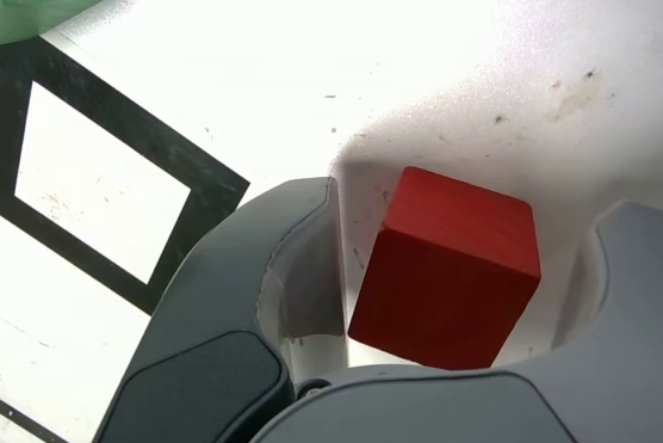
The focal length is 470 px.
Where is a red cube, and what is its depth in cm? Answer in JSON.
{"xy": [452, 277], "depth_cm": 11.6}
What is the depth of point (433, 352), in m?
0.128
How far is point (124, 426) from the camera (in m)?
0.065
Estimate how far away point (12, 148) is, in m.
0.192
